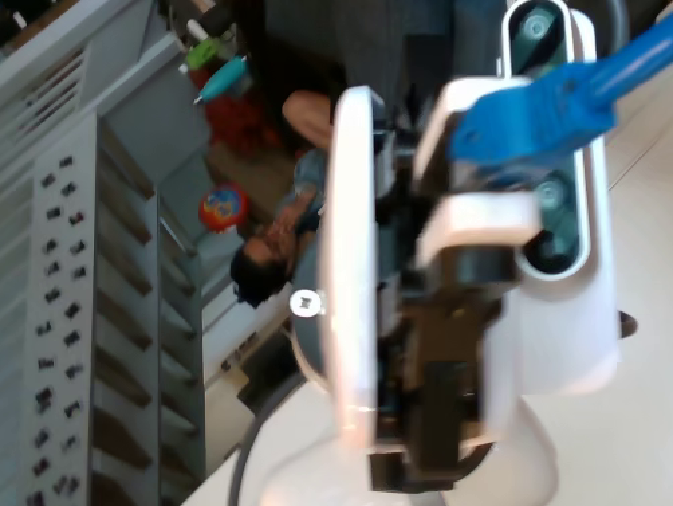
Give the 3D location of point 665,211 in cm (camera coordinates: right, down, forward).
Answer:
(64.4, -8.1, 158.1)

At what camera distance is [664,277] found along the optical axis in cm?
150.6

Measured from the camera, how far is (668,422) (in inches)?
54.05

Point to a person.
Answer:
(267,275)

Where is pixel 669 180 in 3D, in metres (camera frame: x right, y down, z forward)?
(0.666, -0.145, 1.616)

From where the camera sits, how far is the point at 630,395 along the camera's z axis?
141.2cm

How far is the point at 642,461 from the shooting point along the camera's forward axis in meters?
1.353

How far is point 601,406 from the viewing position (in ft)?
4.650

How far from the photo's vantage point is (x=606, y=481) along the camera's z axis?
135.2cm

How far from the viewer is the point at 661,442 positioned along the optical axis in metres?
1.360

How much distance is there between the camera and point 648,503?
1318mm
